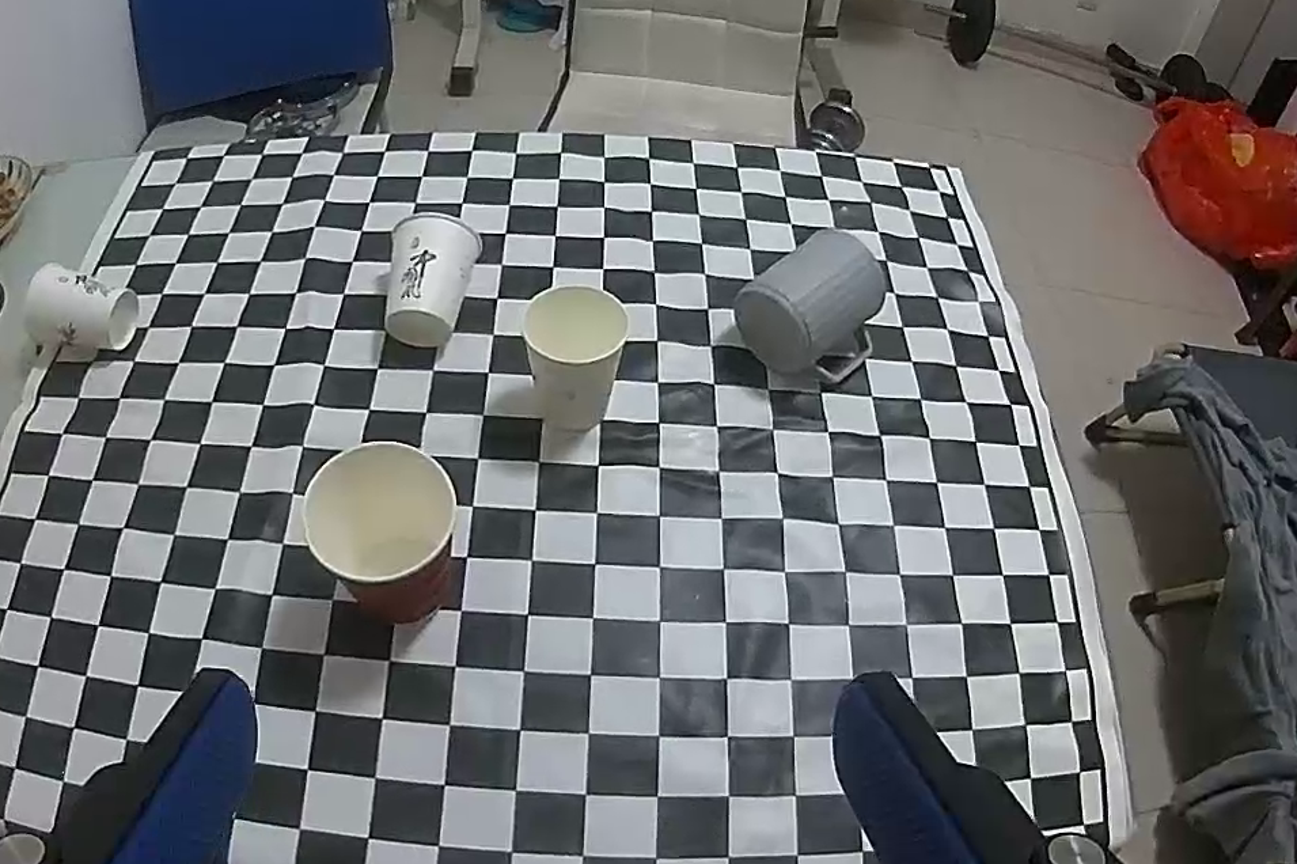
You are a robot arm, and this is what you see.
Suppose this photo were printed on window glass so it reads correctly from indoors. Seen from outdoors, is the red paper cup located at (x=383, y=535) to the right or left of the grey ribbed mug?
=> right
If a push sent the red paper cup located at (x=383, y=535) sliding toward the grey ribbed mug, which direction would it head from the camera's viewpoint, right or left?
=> right
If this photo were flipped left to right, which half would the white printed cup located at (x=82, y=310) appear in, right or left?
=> right
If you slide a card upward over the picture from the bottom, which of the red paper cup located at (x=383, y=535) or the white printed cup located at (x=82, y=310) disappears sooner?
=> the red paper cup
